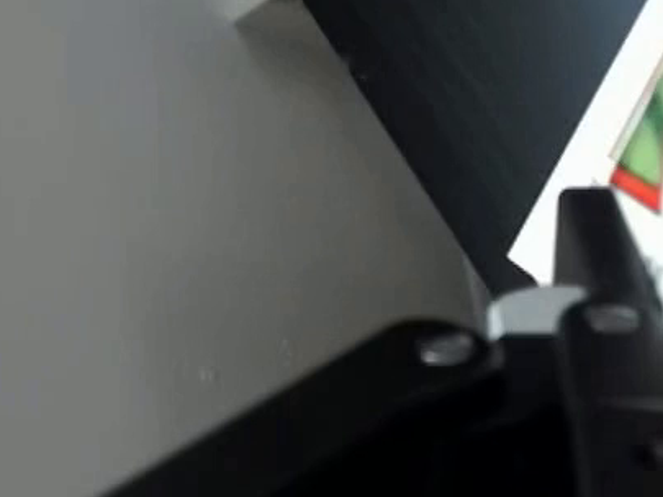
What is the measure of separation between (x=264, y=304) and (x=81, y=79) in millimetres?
132

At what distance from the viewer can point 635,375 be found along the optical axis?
0.384 ft

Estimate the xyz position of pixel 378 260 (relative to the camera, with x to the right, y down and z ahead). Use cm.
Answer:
(2.5, 0.6, 62.4)

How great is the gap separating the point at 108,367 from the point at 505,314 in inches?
14.40

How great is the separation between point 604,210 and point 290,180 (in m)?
0.44

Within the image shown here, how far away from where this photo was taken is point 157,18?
0.56m

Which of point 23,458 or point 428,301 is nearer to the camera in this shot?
point 23,458

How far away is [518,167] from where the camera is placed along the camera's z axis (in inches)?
13.39

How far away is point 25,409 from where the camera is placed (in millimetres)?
456

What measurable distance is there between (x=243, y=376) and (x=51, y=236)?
10.9 centimetres

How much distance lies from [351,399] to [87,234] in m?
0.40

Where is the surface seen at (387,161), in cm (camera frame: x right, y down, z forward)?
(3.1, -4.8, 65.5)

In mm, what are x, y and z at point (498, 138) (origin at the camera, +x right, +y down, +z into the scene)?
(49, -32, 345)

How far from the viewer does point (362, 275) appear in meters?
0.61

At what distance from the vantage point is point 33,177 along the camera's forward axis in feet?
1.59

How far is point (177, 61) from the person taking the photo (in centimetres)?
56.1

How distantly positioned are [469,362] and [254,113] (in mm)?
477

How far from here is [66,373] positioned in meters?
0.47

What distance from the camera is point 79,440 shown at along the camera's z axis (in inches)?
18.52

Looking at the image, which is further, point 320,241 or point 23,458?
point 320,241
